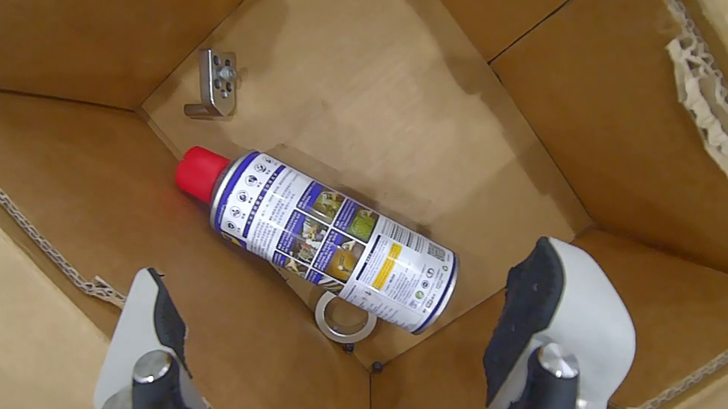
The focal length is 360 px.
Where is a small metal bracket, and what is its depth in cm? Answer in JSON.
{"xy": [217, 84], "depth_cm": 24.0}
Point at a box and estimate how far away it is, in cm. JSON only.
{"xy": [564, 91], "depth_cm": 18.7}
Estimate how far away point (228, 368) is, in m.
0.173
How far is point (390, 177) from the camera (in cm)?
26.9
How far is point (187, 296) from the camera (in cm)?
18.2
